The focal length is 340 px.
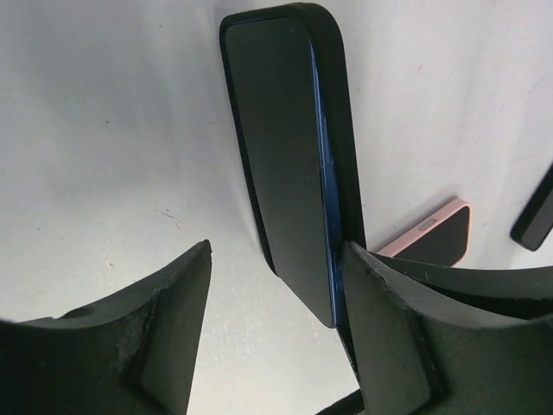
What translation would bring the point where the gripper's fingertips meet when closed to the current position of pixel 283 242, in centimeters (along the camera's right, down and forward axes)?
(0.4, 0.0, 3.7)

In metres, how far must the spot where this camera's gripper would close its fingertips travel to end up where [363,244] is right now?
0.040

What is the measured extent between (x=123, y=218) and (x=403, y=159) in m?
0.198

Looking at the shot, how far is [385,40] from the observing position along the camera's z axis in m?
0.205

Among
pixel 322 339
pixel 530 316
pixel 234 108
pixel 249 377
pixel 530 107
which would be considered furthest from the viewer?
pixel 530 107

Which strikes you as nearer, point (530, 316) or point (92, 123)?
point (530, 316)

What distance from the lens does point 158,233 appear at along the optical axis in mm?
180

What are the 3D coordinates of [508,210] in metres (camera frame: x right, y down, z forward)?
(0.260, 0.000, 0.380)

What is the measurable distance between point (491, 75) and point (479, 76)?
1.5 centimetres

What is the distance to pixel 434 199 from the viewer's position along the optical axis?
29.8 cm

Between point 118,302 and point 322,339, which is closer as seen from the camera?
point 118,302

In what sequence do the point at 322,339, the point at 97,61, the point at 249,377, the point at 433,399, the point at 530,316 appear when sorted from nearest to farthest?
1. the point at 433,399
2. the point at 530,316
3. the point at 97,61
4. the point at 249,377
5. the point at 322,339

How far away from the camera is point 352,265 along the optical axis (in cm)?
12.7

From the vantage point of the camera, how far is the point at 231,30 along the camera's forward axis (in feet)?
0.480

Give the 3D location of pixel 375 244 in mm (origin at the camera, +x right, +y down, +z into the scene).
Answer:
(79, 28, 280)

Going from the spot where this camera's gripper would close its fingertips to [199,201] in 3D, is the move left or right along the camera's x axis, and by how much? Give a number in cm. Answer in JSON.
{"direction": "left", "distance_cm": 4.2}

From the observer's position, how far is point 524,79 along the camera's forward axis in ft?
0.969

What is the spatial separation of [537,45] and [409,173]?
6.44 inches

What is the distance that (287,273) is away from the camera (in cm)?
20.2

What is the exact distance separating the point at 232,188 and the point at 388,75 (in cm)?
12.5

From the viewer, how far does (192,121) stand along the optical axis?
165 mm

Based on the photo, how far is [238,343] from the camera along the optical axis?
0.244 metres

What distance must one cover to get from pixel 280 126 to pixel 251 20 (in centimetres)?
4.1

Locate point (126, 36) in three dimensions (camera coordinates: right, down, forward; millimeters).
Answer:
(-63, -72, 138)

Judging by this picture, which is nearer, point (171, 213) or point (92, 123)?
point (92, 123)

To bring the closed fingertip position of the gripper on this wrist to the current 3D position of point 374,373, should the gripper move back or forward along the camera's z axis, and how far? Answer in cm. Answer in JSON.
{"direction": "back", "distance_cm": 5.1}

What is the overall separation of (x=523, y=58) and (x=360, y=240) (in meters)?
0.259
